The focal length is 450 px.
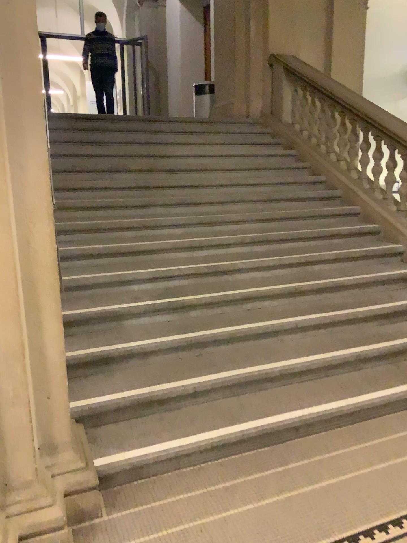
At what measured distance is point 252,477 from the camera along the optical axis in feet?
7.44

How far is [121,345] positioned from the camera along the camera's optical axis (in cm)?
286

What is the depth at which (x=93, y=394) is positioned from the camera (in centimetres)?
251

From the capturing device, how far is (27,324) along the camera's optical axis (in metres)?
1.77

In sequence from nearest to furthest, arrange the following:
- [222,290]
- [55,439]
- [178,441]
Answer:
[55,439], [178,441], [222,290]

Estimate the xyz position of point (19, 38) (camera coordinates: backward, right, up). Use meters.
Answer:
(-1.64, -0.67, 0.83)

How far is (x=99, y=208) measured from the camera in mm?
4086

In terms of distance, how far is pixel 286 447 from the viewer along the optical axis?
8.25ft

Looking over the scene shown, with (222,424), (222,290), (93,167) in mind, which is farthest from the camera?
(93,167)

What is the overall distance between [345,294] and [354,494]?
1779mm

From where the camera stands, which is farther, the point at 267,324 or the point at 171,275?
the point at 171,275

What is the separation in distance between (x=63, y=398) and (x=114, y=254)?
69.2 inches

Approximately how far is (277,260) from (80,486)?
2.44m

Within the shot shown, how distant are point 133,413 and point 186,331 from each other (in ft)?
2.28

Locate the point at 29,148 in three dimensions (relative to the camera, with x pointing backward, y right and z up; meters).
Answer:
(-1.72, -0.66, 0.45)

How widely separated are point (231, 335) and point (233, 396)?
1.55ft

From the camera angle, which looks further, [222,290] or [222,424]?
[222,290]

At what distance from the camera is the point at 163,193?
4.52m

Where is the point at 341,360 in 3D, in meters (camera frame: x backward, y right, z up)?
(-3.07, 0.94, -0.65)

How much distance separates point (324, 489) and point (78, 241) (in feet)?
8.26

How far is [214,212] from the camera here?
4402 mm

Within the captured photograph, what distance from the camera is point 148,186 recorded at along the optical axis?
4.55 m

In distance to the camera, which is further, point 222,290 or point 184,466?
point 222,290
